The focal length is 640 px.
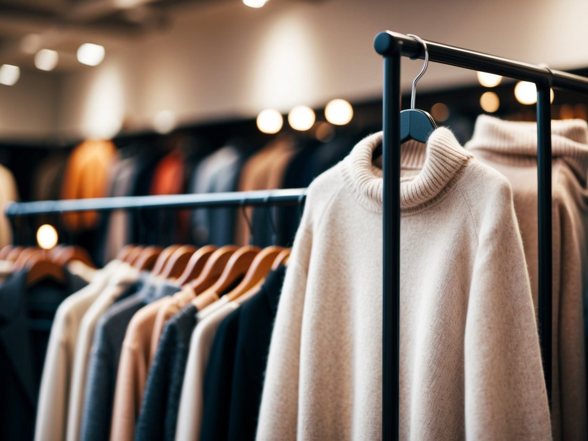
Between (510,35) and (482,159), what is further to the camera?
(510,35)

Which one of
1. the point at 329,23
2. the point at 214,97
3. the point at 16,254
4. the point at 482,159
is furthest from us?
the point at 214,97

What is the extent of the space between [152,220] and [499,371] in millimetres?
3759

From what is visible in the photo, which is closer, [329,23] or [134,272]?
[134,272]

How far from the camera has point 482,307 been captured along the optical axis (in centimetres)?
101

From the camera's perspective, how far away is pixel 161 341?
4.68ft

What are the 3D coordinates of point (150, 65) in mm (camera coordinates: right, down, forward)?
(-1141, -1232, 5082)

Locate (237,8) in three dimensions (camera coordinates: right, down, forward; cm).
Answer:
(-39, -146, 437)

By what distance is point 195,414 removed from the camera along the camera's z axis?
4.49 ft

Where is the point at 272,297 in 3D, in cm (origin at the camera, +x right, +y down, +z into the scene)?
(-5, 17, 142)

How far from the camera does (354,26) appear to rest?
12.0 ft

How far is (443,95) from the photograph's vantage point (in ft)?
10.7

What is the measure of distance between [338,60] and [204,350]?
268 centimetres

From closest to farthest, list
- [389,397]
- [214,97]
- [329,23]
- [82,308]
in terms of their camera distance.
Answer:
[389,397] → [82,308] → [329,23] → [214,97]

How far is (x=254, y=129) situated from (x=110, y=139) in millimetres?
1688

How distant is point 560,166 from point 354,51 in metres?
2.43

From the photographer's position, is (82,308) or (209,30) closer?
(82,308)

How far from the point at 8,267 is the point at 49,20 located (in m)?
3.16

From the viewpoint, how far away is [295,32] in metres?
4.00

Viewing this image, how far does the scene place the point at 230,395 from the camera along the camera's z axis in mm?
1374

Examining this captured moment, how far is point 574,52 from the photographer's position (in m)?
2.81

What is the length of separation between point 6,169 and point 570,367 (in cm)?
581

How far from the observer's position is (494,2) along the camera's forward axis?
10.0 ft
